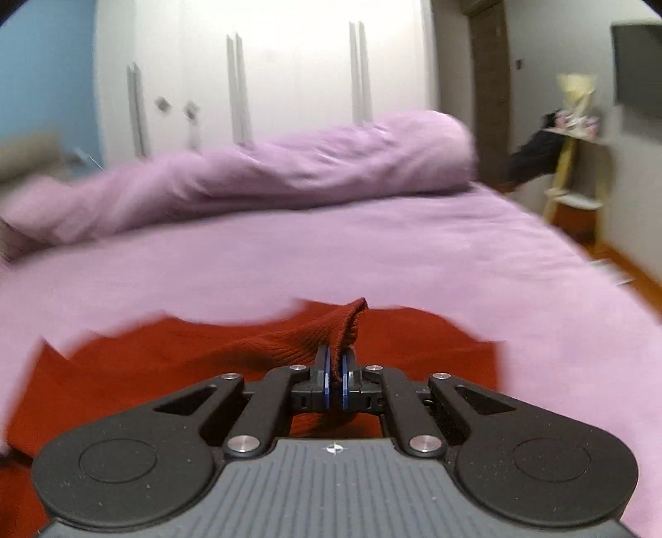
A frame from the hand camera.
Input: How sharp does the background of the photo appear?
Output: Blurry and out of focus.
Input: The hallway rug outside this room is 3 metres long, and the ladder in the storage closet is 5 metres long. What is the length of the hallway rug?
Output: The hallway rug is 3 metres long.
Input: Let me know the depth of the yellow side table at pixel 564,164.
Output: Roughly 139.5 centimetres.
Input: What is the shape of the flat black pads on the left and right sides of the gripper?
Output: The flat black pads have a rounded shape.
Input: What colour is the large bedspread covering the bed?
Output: The bedspread is light purple.
